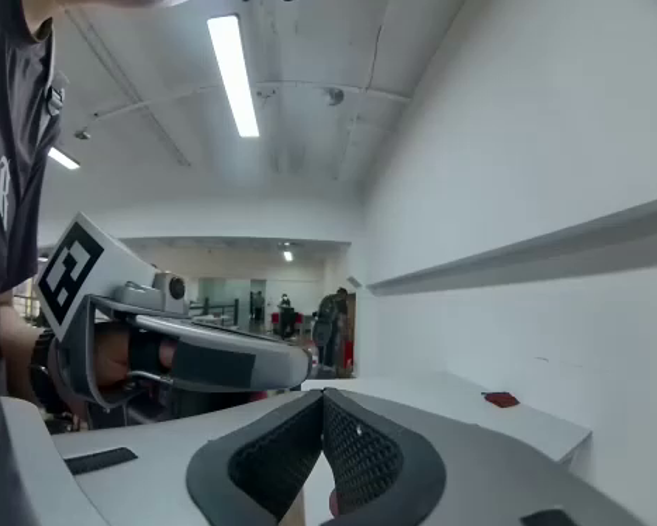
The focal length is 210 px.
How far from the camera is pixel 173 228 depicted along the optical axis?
8.729ft

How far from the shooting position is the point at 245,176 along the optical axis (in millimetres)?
2946

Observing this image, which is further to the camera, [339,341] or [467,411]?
[339,341]

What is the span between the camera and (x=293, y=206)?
2.977 meters

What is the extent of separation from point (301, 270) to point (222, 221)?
2270mm

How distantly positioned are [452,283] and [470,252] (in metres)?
0.355

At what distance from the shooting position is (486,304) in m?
0.947

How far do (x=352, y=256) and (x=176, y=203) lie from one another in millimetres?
2723

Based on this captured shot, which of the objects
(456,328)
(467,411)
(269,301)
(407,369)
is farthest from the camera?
(269,301)

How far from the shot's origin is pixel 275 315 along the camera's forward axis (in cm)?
449.2

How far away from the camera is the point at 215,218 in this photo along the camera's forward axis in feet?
9.159

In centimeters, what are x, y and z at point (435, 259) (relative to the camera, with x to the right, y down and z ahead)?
(64.4, -3.0, 122.1)

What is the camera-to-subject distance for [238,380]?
0.340ft

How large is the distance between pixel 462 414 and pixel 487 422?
0.408 feet

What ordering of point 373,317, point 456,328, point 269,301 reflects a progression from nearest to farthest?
point 456,328, point 373,317, point 269,301

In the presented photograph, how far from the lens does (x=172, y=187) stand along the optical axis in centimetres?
274.4

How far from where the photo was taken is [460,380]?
1.043 metres

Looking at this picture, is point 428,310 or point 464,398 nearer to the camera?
point 464,398

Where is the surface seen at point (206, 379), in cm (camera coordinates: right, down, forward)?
(-7.0, 6.5, 9.9)

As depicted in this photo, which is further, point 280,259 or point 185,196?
point 280,259

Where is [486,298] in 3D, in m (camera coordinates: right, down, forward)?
(0.808, 0.166, 0.949)

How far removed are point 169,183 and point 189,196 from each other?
0.450 m

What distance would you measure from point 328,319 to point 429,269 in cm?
202.6
